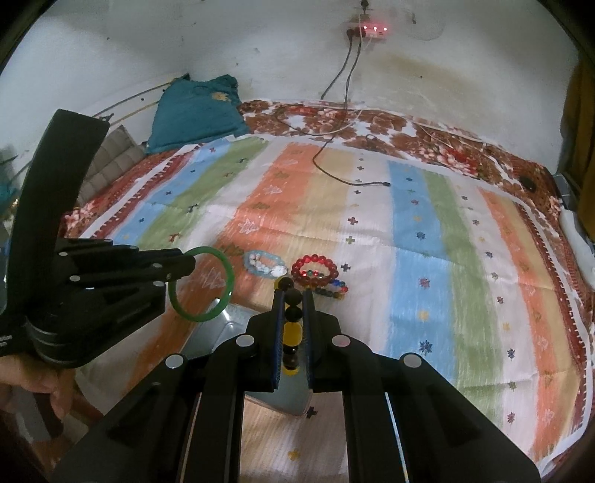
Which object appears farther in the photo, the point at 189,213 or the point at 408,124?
the point at 408,124

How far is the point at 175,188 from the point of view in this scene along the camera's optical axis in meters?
0.53

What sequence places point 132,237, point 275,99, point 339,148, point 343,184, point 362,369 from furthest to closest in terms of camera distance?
point 275,99, point 339,148, point 343,184, point 132,237, point 362,369

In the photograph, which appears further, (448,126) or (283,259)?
(448,126)

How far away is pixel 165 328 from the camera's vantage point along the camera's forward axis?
0.862 ft

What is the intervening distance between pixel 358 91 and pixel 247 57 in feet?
1.84

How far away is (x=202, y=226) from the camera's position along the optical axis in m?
0.42

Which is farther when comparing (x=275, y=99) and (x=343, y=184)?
(x=275, y=99)

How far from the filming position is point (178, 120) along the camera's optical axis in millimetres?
728

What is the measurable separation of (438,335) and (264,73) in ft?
3.88

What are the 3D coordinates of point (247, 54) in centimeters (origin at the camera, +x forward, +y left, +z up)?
(80.7, 23.9, 91.6)

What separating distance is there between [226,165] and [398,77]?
79.0 centimetres

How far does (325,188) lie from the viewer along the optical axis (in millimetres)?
513

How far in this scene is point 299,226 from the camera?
42.6 centimetres

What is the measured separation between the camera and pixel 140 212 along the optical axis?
18.19 inches

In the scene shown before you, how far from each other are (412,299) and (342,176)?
13.98 inches

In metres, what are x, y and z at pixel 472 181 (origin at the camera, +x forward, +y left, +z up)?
(0.592, -0.599, 0.212)

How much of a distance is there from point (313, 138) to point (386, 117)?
1.196 ft

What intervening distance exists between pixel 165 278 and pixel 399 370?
0.474ft

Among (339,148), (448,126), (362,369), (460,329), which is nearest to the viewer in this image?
(362,369)

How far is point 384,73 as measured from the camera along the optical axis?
70.9cm

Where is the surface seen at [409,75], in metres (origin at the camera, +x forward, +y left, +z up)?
(0.676, -0.468, 0.699)

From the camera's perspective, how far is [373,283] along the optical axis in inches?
13.22
